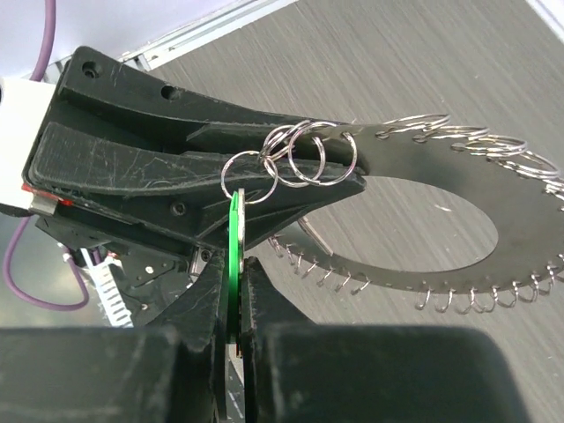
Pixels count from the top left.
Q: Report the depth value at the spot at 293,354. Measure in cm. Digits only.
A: 3
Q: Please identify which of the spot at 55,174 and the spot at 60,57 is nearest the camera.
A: spot at 55,174
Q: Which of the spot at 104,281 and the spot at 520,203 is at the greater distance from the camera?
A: spot at 104,281
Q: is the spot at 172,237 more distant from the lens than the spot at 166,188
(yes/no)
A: yes
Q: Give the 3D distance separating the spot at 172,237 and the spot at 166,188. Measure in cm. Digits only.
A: 5
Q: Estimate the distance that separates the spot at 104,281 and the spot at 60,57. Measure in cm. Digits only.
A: 40
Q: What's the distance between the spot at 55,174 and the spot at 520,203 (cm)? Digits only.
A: 16
